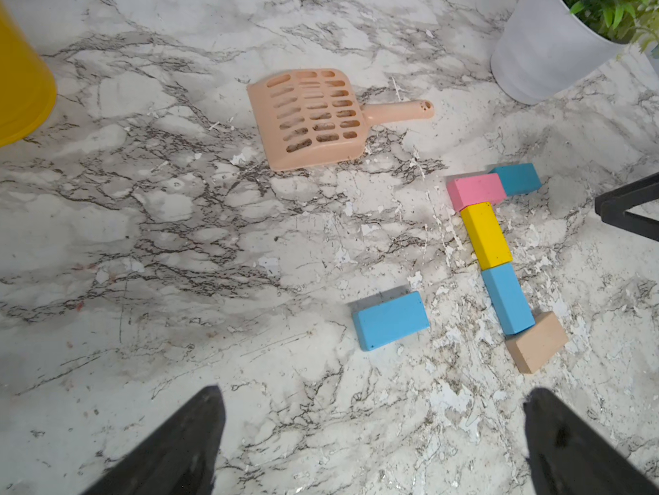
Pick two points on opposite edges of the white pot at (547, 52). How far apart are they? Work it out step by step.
Actual span ≈ 11.2 cm
Edge pixels: (519, 0), (573, 84)
Span in pixels = √((573 - 519)² + (84 - 0)²) = 100 px
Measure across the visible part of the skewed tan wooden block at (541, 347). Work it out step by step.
Actual span ≈ 3.1 cm
Edge pixels: (527, 329), (549, 358)
Span in pixels = √((549 - 527)² + (358 - 329)²) = 36 px
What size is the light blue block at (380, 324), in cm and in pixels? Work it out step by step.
Actual span ≈ 5.9 cm
Edge pixels: (357, 333), (424, 309)
Span in pixels = √((424 - 357)² + (333 - 309)²) = 71 px
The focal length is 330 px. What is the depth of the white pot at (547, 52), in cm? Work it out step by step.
Distance from the camera = focal length × actual span / span in pixels = 330 × 11.2 / 100 = 37.0 cm
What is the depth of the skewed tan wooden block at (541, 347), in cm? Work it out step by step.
Distance from the camera = focal length × actual span / span in pixels = 330 × 3.1 / 36 = 28.4 cm
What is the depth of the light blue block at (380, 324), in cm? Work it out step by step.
Distance from the camera = focal length × actual span / span in pixels = 330 × 5.9 / 71 = 27.4 cm
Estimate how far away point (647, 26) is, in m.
0.34
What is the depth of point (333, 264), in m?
0.27
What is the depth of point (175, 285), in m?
0.23
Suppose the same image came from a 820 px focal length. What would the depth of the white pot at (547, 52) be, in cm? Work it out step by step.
Distance from the camera = focal length × actual span / span in pixels = 820 × 11.2 / 100 = 91.8 cm
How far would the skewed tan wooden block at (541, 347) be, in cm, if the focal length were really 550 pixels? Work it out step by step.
Distance from the camera = focal length × actual span / span in pixels = 550 × 3.1 / 36 = 47.4 cm
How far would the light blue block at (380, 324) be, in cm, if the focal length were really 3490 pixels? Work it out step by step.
Distance from the camera = focal length × actual span / span in pixels = 3490 × 5.9 / 71 = 290.0 cm
